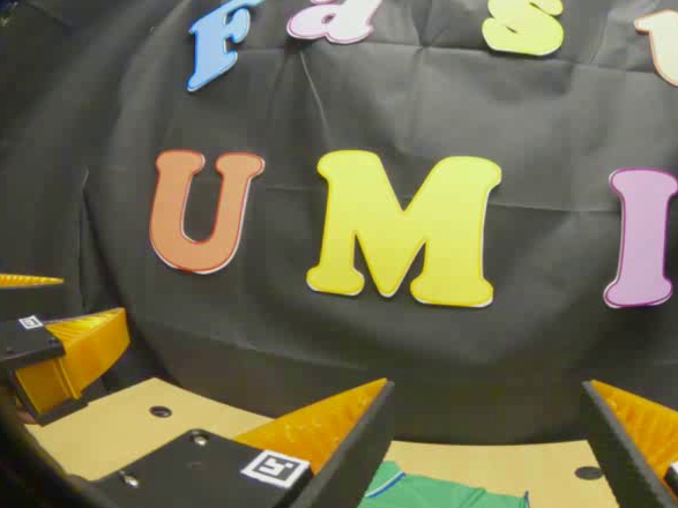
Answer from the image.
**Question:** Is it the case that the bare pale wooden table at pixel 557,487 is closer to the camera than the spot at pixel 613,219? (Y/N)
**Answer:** Y

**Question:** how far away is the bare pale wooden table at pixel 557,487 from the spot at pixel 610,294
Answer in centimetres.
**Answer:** 42.7 cm

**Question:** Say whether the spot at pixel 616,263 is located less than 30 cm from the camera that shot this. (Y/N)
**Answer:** N

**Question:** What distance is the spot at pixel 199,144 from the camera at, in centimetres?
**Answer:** 82.6 cm

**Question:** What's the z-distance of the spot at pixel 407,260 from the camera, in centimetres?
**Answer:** 67.5 cm

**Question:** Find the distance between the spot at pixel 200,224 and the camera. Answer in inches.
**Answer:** 31.7 in

